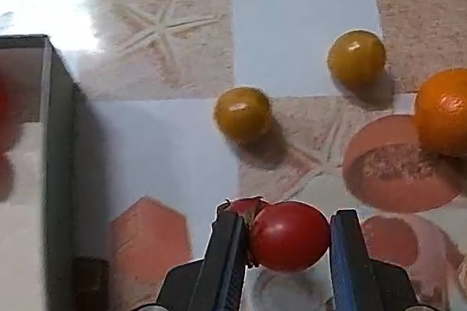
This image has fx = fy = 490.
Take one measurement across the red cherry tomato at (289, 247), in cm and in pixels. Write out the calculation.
True size ≈ 2.0 cm
Edges: (289, 201), (289, 273)
Size in pixels = 273 - 201 = 72 px
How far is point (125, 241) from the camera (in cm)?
16.8
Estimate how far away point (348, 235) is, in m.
0.108
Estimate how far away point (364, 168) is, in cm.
19.1
